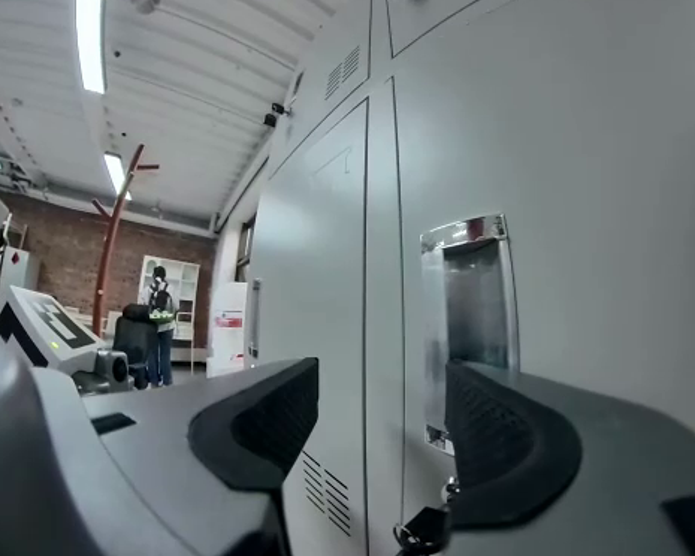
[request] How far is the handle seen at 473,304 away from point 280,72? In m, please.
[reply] 2.152 meters
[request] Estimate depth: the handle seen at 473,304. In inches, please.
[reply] 3.4 inches
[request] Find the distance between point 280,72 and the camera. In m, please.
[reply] 1.357 meters
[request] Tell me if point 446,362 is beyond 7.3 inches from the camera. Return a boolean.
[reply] false
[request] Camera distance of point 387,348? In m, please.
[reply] 0.123 meters
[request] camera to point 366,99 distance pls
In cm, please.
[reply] 16.7 centimeters
